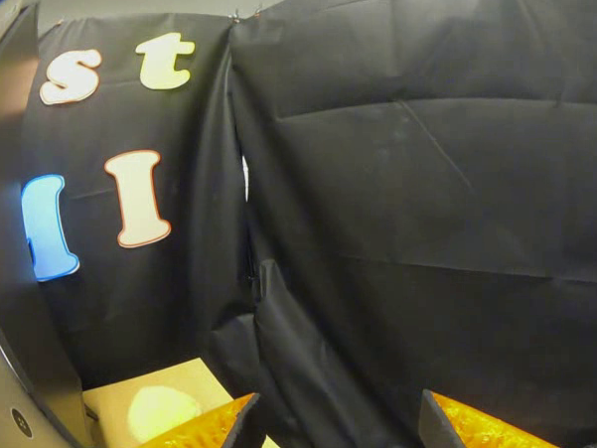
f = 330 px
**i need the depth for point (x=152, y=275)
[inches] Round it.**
About 33 in.

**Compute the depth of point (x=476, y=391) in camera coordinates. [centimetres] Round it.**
About 50 cm.

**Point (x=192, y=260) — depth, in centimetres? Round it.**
About 94 cm.

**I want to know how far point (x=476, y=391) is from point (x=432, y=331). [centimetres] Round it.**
About 19 cm.

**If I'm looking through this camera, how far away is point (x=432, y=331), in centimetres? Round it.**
About 56 cm.

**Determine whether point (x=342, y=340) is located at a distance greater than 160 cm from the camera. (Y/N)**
N.

